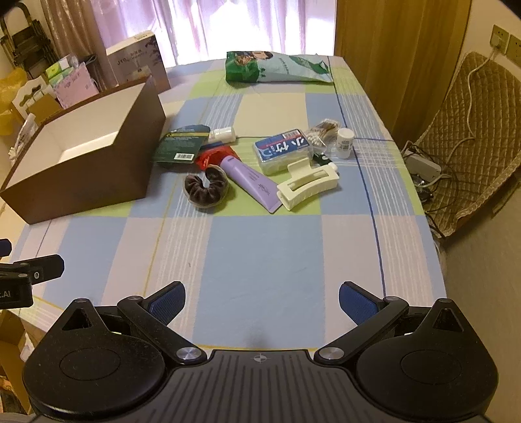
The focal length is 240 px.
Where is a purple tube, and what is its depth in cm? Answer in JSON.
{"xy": [254, 182], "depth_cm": 34.0}
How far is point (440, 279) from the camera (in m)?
0.254
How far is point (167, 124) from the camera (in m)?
0.480
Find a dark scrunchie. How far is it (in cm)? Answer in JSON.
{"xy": [203, 197], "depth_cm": 32.0}
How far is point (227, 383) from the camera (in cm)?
4.7
